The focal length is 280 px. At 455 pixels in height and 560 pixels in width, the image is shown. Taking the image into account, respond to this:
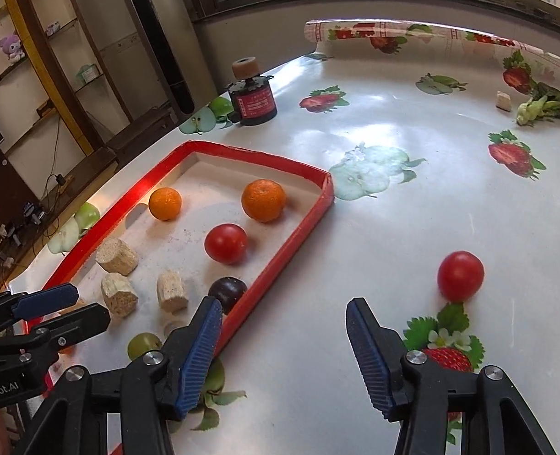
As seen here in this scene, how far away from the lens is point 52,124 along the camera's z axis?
1.382m

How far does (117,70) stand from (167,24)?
0.547m

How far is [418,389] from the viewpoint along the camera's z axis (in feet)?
0.201

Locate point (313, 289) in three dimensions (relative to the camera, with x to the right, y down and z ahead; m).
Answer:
(0.023, 0.043, 0.193)

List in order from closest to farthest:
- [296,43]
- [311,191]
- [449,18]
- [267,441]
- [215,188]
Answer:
[267,441] < [311,191] < [215,188] < [449,18] < [296,43]

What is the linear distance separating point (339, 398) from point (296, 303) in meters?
0.071

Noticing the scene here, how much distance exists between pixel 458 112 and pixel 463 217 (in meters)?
0.192

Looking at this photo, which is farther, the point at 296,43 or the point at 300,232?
the point at 296,43

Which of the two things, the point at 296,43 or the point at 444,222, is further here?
the point at 296,43

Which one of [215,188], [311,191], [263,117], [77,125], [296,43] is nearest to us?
[311,191]

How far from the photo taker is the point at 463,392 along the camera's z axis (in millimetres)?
60

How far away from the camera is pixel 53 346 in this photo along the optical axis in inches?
3.95

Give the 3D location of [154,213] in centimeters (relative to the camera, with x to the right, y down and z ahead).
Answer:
(-12.8, -1.4, 26.6)

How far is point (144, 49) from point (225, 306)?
7.296 ft

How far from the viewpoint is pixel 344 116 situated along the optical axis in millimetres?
336

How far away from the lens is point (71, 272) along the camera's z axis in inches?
9.67

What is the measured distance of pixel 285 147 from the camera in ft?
1.041

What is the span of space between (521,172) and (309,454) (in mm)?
310

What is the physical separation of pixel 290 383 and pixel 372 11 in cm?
141.5

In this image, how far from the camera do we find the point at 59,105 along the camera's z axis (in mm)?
1323

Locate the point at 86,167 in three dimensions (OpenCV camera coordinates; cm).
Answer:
(-132.3, -41.2, 156.6)

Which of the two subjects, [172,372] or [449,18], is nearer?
[172,372]

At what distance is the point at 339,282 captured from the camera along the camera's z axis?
7.53 inches
